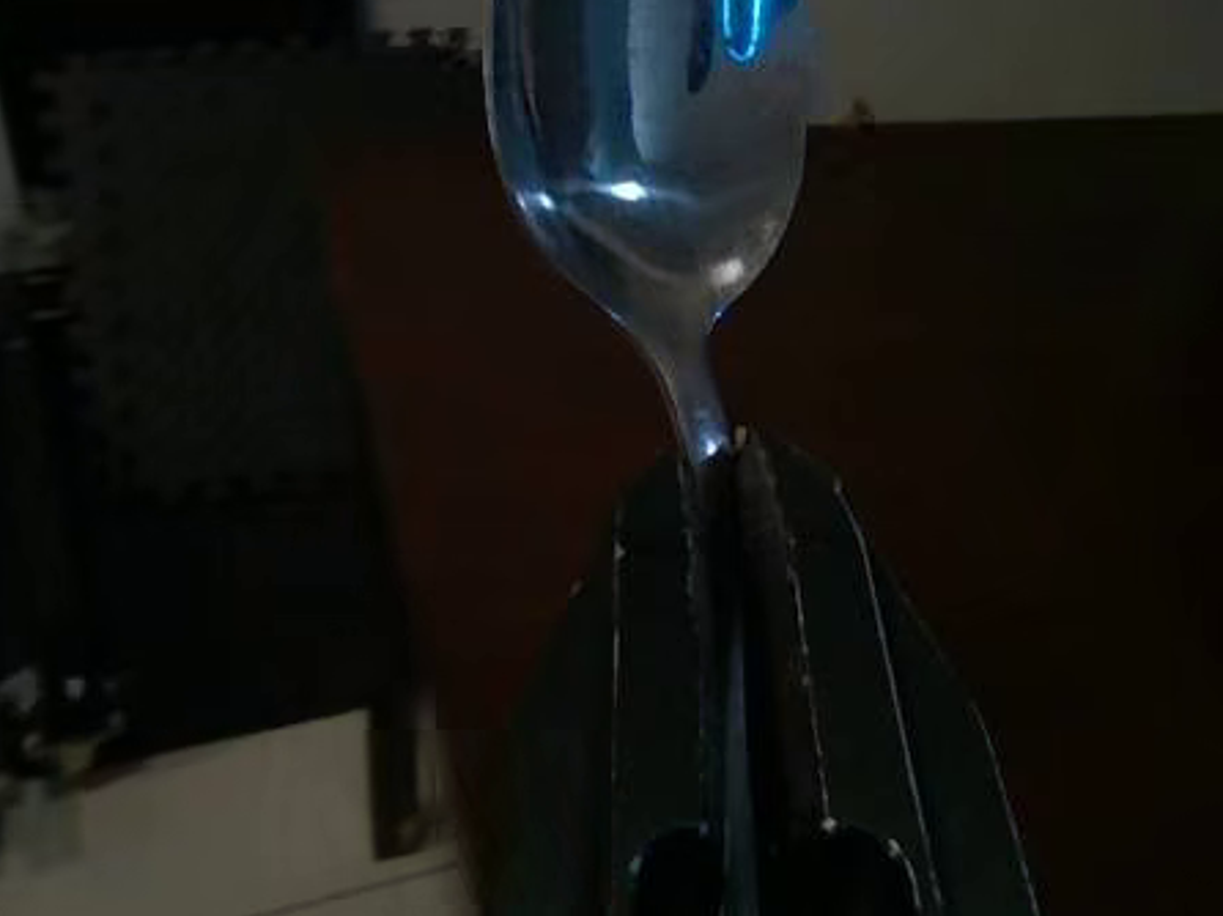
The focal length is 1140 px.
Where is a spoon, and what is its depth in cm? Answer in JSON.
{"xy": [651, 72], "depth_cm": 12.0}
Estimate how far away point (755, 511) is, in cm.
9.2
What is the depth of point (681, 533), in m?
0.09
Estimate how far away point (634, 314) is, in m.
0.12
